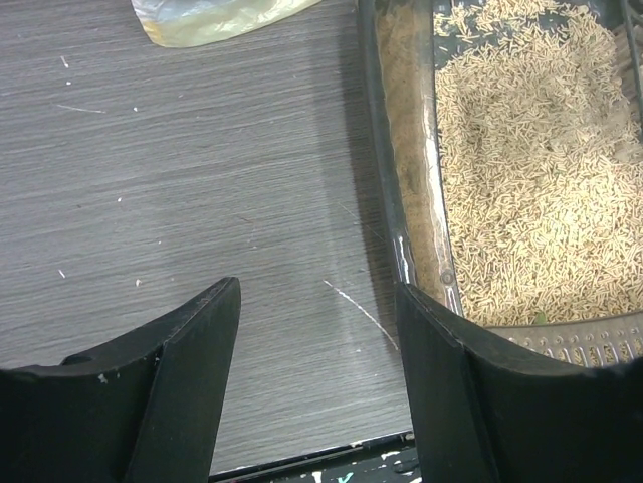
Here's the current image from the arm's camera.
Query: Current distance from fingertips to the litter box at (x=597, y=342)? In cm, please.
Result: 19.6
